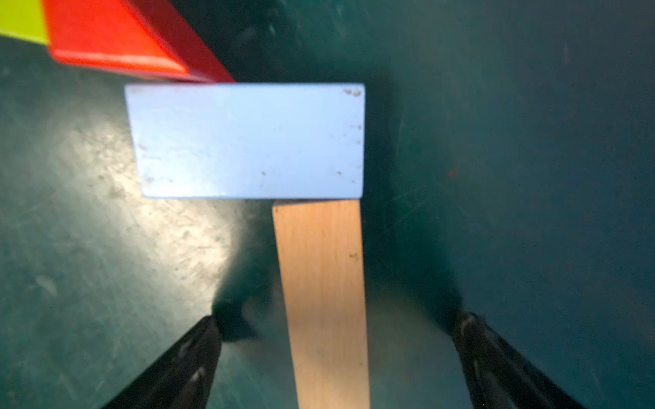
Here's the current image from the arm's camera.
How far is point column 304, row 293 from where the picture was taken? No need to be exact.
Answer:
Roughly 0.08 metres from the viewpoint.
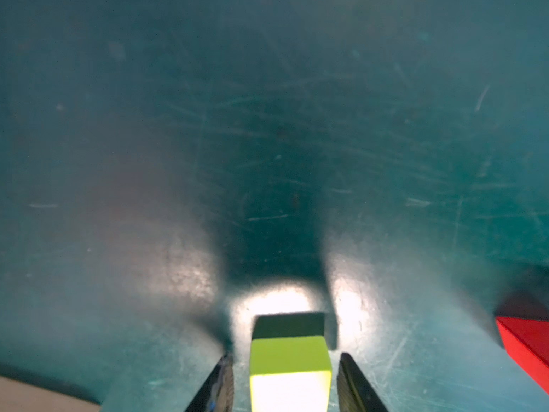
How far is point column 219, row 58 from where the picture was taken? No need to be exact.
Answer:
Roughly 0.06 metres from the viewpoint.
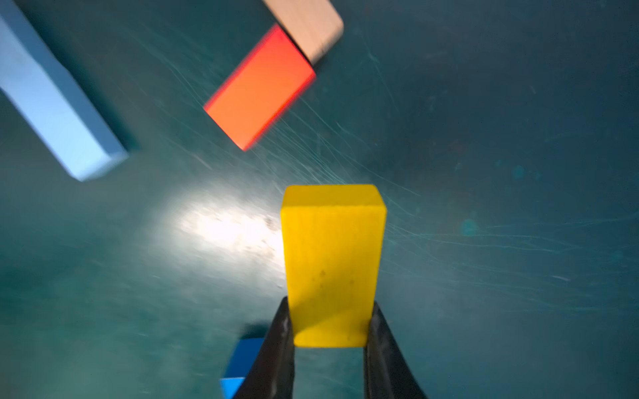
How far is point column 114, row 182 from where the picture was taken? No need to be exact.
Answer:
Roughly 0.16 metres from the viewpoint.
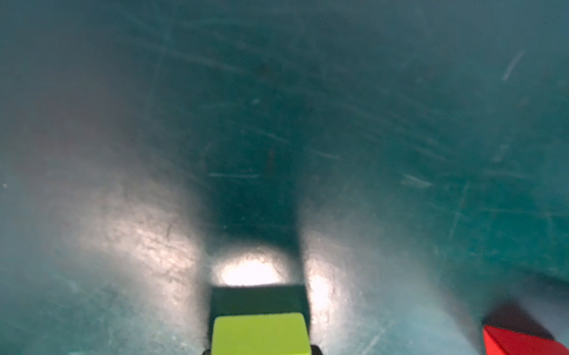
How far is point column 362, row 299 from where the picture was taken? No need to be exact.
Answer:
Roughly 0.09 metres from the viewpoint.
